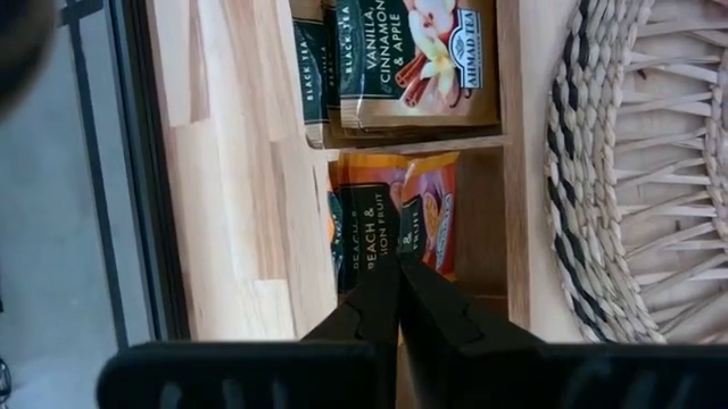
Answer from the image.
Prompt: Judging by depth only, is the surface at (298, 127) nearer to the viewer than the surface at (559, 175)? (yes/no)
Response: no

Prompt: Judging by depth only, is the surface at (137, 140) nearer to the viewer than the surface at (394, 83)? (yes/no)
Response: no

Prompt: Judging by depth only, is the surface at (468, 278) nearer to the viewer than the surface at (211, 99)? (yes/no)
Response: yes

